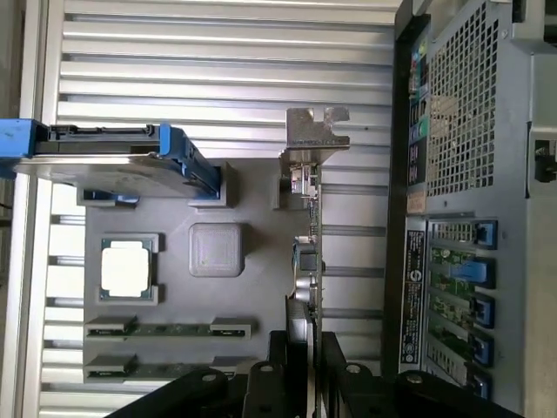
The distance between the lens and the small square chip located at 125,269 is 306 mm.
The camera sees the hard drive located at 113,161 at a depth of 176 mm.
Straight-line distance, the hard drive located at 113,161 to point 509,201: 201 mm.
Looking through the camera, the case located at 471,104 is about 212 mm away.
